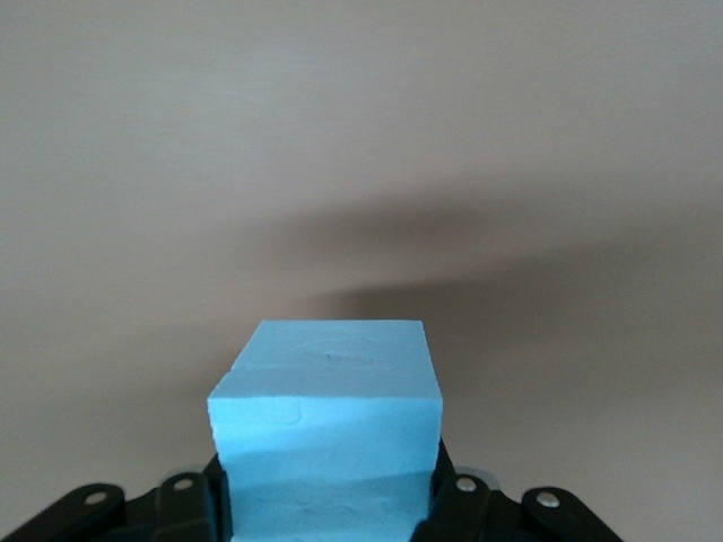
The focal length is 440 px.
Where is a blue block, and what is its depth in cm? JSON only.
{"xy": [324, 412], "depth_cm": 11.7}
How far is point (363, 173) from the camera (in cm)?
23.4
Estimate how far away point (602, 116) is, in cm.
22.5
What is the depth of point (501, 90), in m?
0.222
